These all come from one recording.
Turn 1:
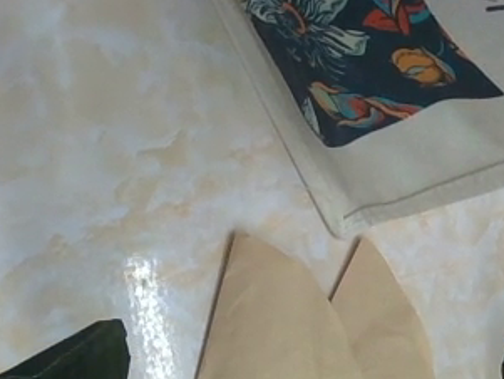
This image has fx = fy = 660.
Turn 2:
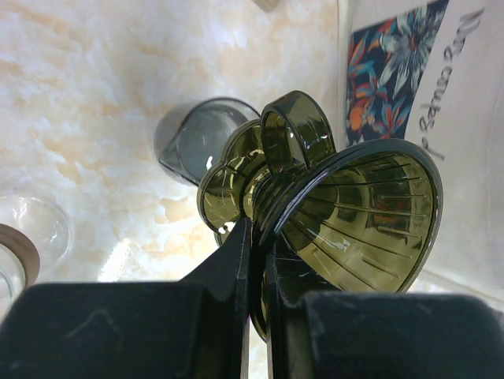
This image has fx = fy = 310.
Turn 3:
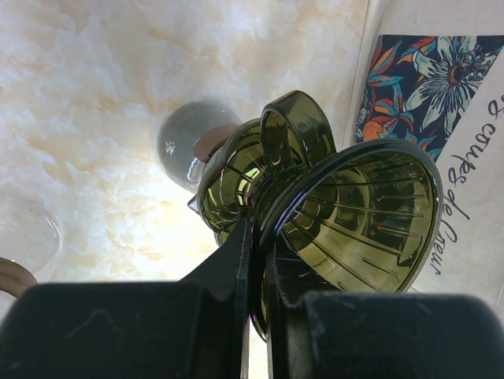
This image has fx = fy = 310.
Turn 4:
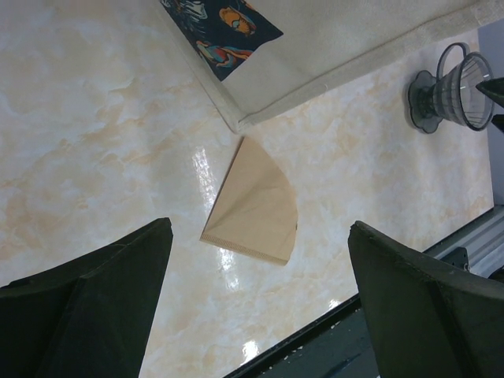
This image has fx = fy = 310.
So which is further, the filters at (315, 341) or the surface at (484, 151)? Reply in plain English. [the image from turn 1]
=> Farther: the filters at (315, 341)
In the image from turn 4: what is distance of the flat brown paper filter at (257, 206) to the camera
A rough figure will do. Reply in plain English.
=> Close to 33 centimeters.
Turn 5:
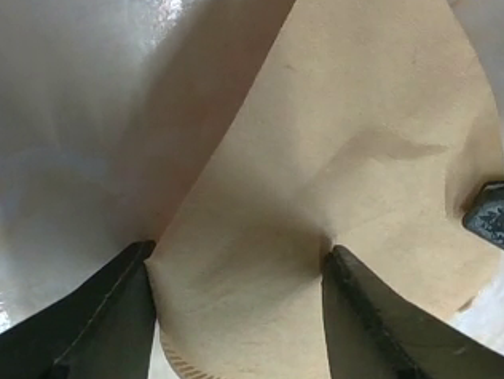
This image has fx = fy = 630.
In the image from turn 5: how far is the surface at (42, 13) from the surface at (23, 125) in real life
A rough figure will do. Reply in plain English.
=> Roughly 2 centimeters.
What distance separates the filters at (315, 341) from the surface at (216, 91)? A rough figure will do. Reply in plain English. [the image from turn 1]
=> About 14 centimeters.
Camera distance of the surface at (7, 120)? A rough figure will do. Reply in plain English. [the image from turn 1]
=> Roughly 29 centimeters from the viewpoint.
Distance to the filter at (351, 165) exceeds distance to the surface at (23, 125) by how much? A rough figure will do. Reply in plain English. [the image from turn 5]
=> Just about 4 centimeters.
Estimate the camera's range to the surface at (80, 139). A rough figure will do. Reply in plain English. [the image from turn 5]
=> Roughly 13 centimeters from the viewpoint.
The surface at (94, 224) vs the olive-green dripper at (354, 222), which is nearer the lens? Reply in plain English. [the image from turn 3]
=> The olive-green dripper at (354, 222) is closer.
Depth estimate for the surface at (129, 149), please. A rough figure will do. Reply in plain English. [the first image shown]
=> Estimated at 32 centimeters.
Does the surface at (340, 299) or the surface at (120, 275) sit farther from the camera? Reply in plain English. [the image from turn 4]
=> Probably the surface at (340, 299).
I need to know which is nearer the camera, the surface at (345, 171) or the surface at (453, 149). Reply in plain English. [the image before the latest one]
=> The surface at (345, 171), I think.
